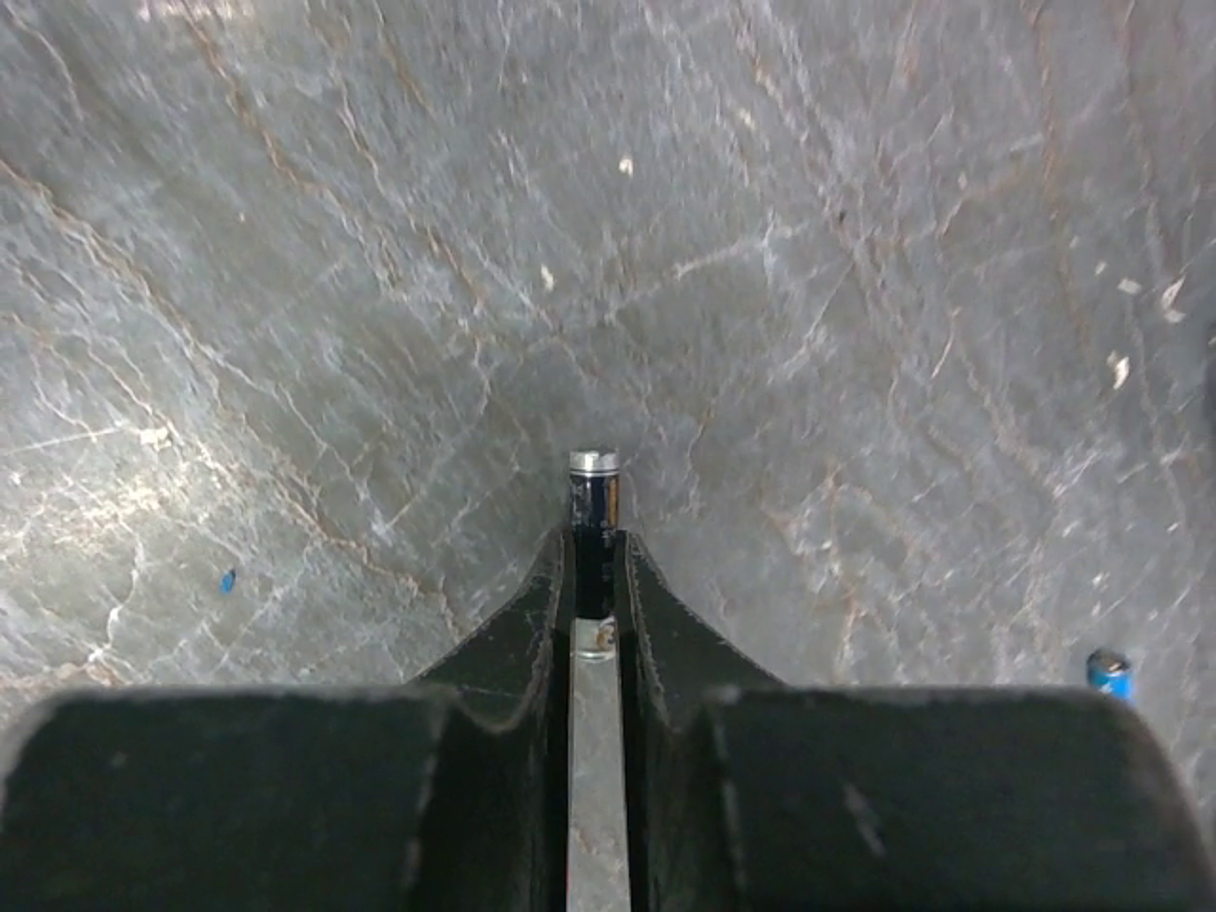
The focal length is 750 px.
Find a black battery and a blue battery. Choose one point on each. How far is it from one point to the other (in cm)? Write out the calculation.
Black battery: pixel (593, 466), depth ≈ 14.3 cm
Blue battery: pixel (1108, 669), depth ≈ 22.8 cm
Gap in the image plane ≈ 17.1 cm
Depth gap = 22.8 - 14.3 = 8.5 cm
Total distance = sqrt(gap in the image plane^2 + depth gap^2) = sqrt(17.1^2 + 8.5^2) = 19.1 cm
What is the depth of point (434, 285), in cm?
13.3
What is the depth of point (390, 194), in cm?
12.7
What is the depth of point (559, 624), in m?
0.101
